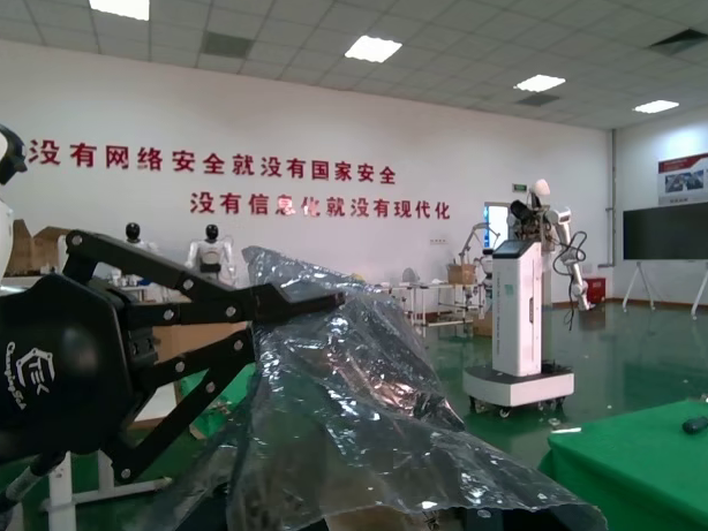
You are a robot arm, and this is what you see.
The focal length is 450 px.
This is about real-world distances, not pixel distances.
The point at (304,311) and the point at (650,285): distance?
I'd say 862.7 cm.
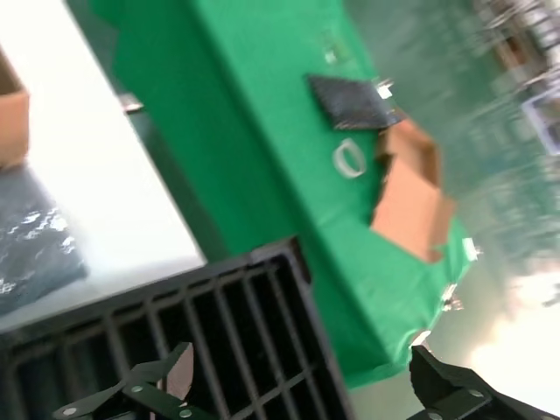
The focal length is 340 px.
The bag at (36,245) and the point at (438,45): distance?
I'd say 492.8 cm.
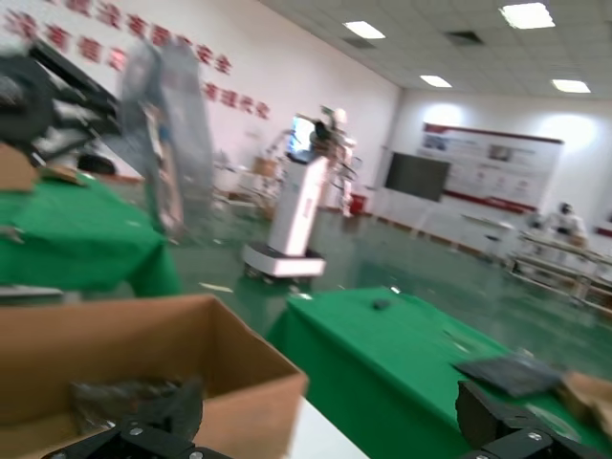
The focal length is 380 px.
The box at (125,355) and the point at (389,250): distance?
I'd say 593.8 cm.
